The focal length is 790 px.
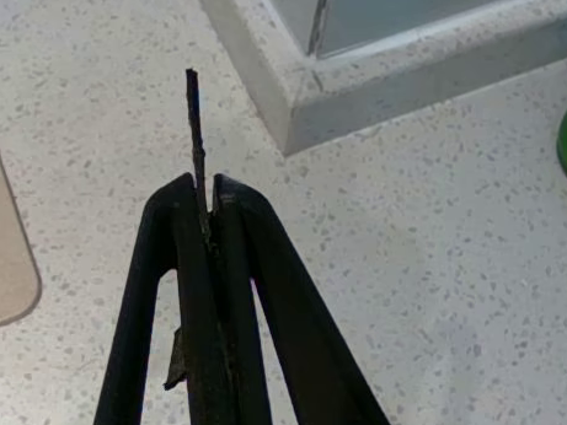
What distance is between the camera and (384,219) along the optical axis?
38.0 cm

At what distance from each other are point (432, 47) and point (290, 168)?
84 millimetres

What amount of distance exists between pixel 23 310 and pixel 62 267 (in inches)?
1.05

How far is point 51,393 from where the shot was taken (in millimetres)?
319

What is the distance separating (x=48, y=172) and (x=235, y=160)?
9.1cm

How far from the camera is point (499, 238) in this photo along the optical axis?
382 millimetres

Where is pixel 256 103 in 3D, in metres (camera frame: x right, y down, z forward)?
(-0.015, -0.054, 0.398)

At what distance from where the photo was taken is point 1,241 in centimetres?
34.7

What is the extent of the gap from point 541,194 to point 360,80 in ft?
0.334

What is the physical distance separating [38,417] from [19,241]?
0.268 ft

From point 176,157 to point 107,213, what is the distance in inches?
1.76

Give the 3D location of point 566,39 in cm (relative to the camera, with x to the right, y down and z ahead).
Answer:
(13.4, -8.4, 41.8)

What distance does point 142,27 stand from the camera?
0.414 meters

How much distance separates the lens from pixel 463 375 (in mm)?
349

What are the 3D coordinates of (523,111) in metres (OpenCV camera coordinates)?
(0.114, -0.050, 0.416)

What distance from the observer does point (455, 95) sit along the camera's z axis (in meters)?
0.415

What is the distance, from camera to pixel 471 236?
0.381 m

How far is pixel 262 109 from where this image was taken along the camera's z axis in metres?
0.391
